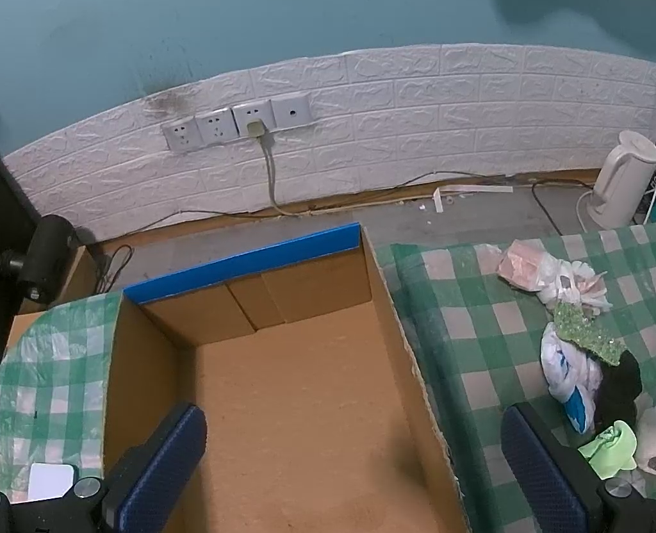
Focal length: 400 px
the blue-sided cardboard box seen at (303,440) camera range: 13in.
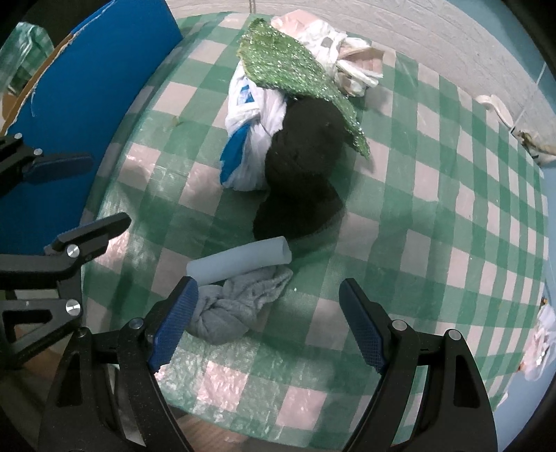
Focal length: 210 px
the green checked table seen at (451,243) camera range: 6in.
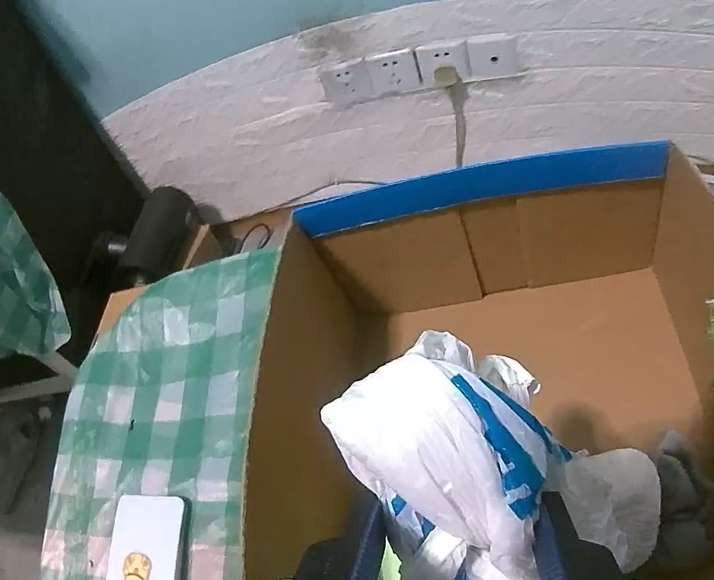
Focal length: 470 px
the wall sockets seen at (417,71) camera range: 30in.
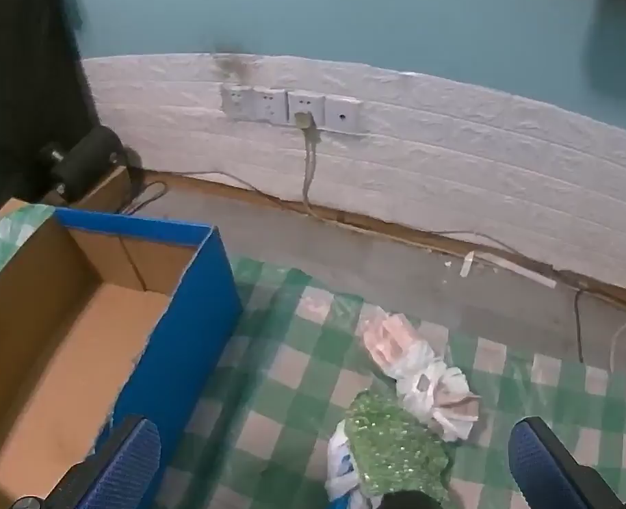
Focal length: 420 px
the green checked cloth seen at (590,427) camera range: 12in.
